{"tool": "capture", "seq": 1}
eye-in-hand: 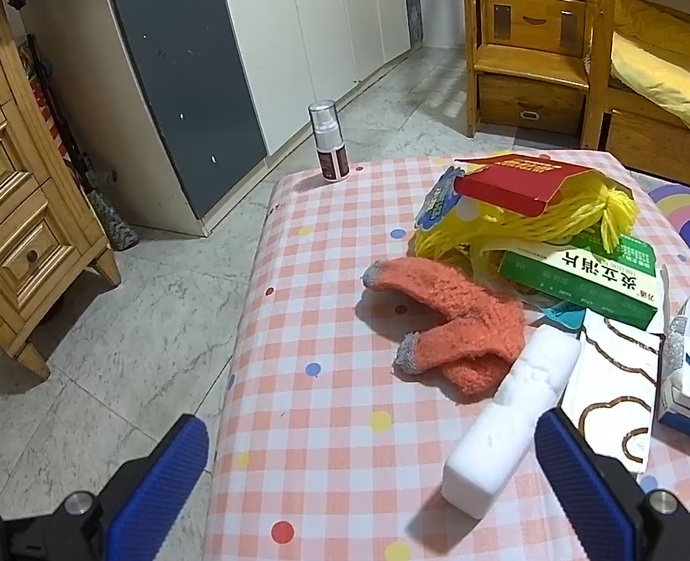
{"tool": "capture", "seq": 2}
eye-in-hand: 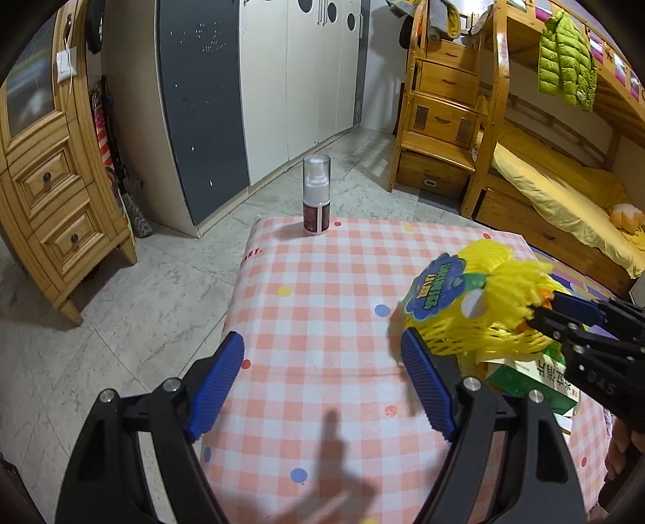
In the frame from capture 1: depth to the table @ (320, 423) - 26.6 centimetres
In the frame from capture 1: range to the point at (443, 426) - 24.8 centimetres
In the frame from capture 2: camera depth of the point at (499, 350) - 14.5 centimetres
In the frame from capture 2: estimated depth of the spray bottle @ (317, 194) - 27.5 centimetres
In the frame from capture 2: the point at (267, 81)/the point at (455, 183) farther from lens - The point at (455, 183)
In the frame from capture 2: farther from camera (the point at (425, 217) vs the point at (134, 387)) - The point at (425, 217)
